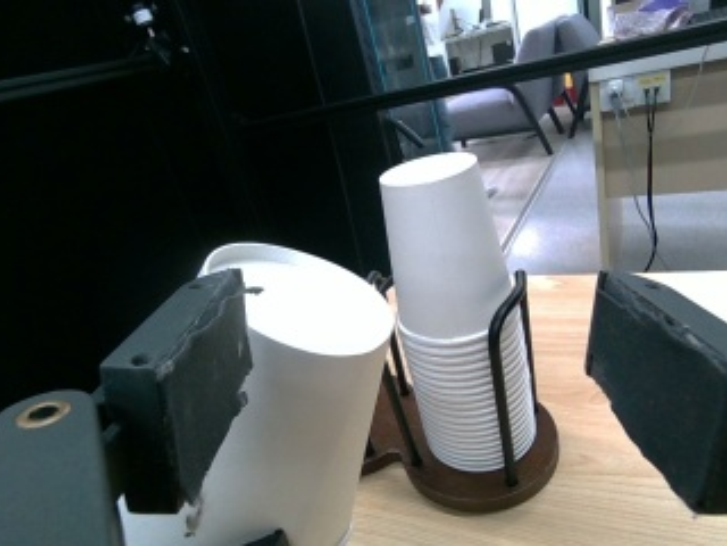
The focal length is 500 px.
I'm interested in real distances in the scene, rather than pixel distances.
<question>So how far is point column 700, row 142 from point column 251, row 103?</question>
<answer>About 1.26m</answer>
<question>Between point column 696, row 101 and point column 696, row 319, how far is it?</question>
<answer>About 1.50m</answer>
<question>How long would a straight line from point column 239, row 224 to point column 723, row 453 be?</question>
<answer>About 1.63m</answer>
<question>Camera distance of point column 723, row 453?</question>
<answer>About 0.06m</answer>
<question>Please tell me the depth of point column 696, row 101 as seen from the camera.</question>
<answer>About 1.25m</answer>
